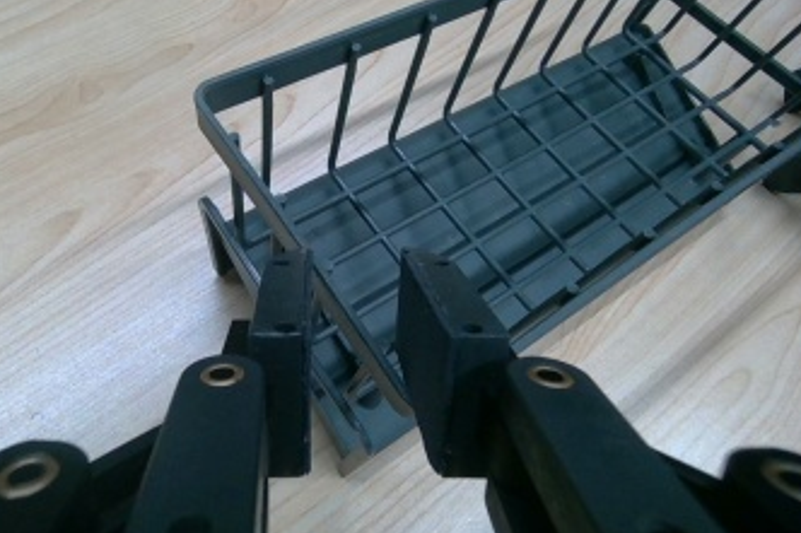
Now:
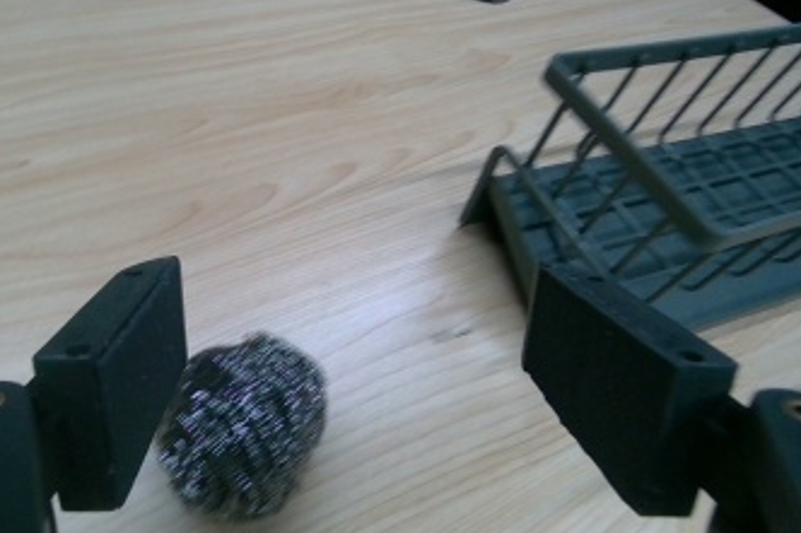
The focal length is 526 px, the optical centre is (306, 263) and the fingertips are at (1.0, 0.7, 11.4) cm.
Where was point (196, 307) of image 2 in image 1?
out of view
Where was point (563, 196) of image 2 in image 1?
[321, 232]
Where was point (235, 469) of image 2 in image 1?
out of view
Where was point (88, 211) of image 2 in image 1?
out of view
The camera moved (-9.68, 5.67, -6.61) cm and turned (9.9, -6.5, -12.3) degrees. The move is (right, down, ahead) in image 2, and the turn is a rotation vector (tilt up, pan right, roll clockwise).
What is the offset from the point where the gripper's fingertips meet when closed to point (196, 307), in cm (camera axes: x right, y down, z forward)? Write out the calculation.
Match in image 1: out of view, so can't triangulate
Depth ≈ 23.8 cm
Right of the camera = (x - centre x) · depth / focal length = (196 - 306) · 23.8 / 526 = -5.0 cm
Down from the camera = (y - centre y) · depth / focal length = (307 - 263) · 23.8 / 526 = 2.0 cm
Offset = (right, down, depth) - fingertips = (-5.0, 2.0, 23.8) - (1.0, 0.7, 11.4) = (-6.0, 1.3, 12.4) cm
Would closing now pinch that exact spot? no
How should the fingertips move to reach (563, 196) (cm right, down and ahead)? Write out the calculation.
Match in image 1: (321, 232)
Lens distortion: small
Corrected for the turn = (321, 232) rotated by (-9.9, 6.5, 12.3) degrees = (378, 333)
Disparity in x = 378 - 563 = -185 px
Pixels from centre = 378 - 306 = 72 px
Depth = (focal length · move right - pixels from centre · move ahead) / disparity = (526 · (-9.68) - 72 · (-6.61)) / (-185) = (-5091.68 - (-475.92)) / (-185) = -4615.76 / (-185) = 25.0 cm
Right of the camera = (x - centre x) · depth / focal length = (563 - 306) · 25.0 / 526 = 12.2 cm
Down from the camera = (y - centre y) · depth / focal length = (196 - 263) · 25.0 / 526 = -3.2 cm
Offset = (right, down, depth) - fingertips = (12.2, -3.2, 25.0) - (1.0, 0.7, 11.4) = (11.2, -3.9, 13.6) cm
Would closing now pinch that exact spot? no
